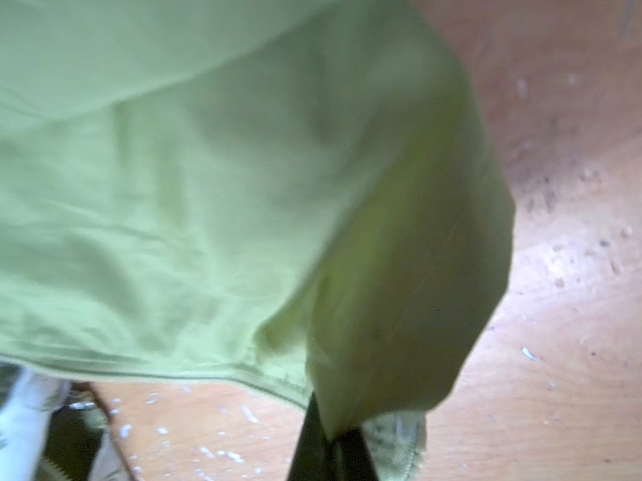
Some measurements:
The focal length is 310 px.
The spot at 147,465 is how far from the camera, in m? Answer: It's about 0.263 metres away.
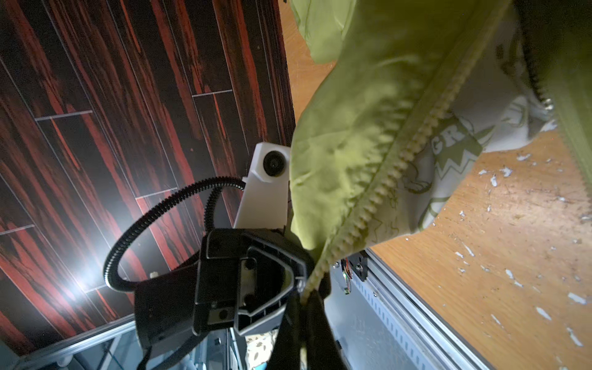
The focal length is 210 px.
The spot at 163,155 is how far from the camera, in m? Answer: It's about 0.588 metres away.
